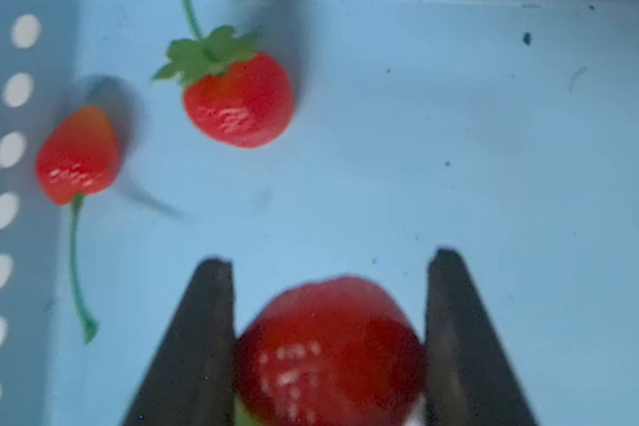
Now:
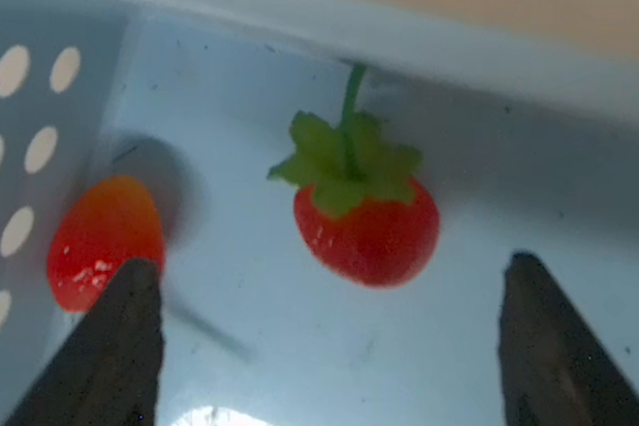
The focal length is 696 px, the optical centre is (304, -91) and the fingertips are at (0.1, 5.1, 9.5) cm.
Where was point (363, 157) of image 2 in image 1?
[217, 50]
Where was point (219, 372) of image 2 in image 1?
[171, 235]
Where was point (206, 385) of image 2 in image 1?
[164, 245]
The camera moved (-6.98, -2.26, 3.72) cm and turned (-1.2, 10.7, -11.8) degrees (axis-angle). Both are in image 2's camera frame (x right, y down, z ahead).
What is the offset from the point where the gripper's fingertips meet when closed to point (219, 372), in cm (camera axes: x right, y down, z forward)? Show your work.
Match in image 1: (171, 235)
Lens distortion: small
Corrected for the turn = (171, 235) rotated by (1.2, -10.7, 11.8) degrees = (-35, 188)
Disparity in x = -35 - 219 = -254 px
Pixels from centre = -35 - 304 = -339 px
Depth = (focal length · move right - pixels from centre · move ahead) / disparity = (696 · (-6.98) - (-339) · 3.72) / (-254) = (-4858.08 - (-1261.08)) / (-254) = -3597 / (-254) = 14.2 cm
Right of the camera ≈ -1.7 cm
Down from the camera ≈ 8.8 cm
From the fingertips = (right, down, depth) - fingertips = (-1.7, 8.8, 14.2) - (0.1, 5.1, 9.5) = (-1.8, 3.7, 4.7) cm
Is that point where the fingertips would close? no
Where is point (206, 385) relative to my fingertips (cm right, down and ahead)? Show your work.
Match in image 1: (164, 245)
Lens distortion: small
Corrected for the turn = (164, 245) rotated by (1.2, -10.7, 11.8) degrees = (-45, 198)
Disparity in x = -45 - 206 = -251 px
Pixels from centre = -45 - 304 = -349 px
Depth = (focal length · move right - pixels from centre · move ahead) / disparity = (696 · (-6.98) - (-349) · 3.72) / (-251) = (-4858.08 - (-1298.28)) / (-251) = -3559.8 / (-251) = 14.2 cm
Right of the camera ≈ -2.0 cm
Down from the camera ≈ 9.1 cm
From the fingertips = (right, down, depth) - fingertips = (-2.0, 9.1, 14.2) - (0.1, 5.1, 9.5) = (-2.1, 4.0, 4.7) cm
Is that point where the fingertips would close? no
